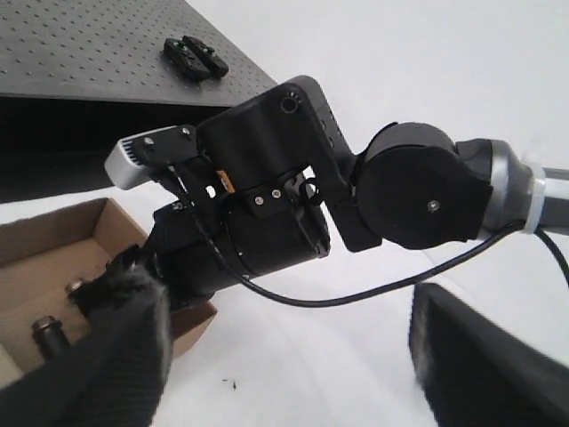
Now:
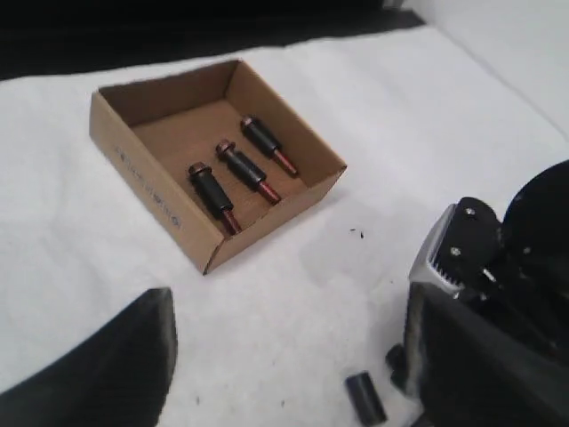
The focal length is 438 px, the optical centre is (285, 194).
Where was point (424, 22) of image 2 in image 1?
hidden
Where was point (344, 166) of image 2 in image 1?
[215, 312]
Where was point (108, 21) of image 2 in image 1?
out of view
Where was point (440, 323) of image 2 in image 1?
on the gripper
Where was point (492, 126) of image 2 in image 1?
[369, 252]
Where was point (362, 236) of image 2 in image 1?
[234, 386]
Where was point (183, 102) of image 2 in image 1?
[39, 245]
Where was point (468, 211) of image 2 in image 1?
moved
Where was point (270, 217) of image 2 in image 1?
hidden
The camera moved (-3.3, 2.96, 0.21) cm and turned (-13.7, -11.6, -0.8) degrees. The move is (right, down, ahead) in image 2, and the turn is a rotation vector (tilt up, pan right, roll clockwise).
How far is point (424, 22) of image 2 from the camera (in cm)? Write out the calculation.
Same point in image 1: hidden, so can't triangulate
Estimated depth ≈ 77.6 cm
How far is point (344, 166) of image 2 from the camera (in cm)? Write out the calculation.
Same point in image 1: (215, 312)
Lens distortion: small
With the camera's turn undone = (215, 312) rotated by (13.7, 11.6, 0.8) degrees = (305, 203)
Parallax in x = 305 − 344 = -39 px
Pixels from centre = 305 − 285 = 20 px
Depth = (focal length × move right − pixels from centre × move ahead) ÷ parallax = (438 × (-3.3) − 20 × 0.21) ÷ (-39) = (-1445.4 − 4.2) ÷ (-39) = -1449.6 ÷ (-39) = 37.2 cm
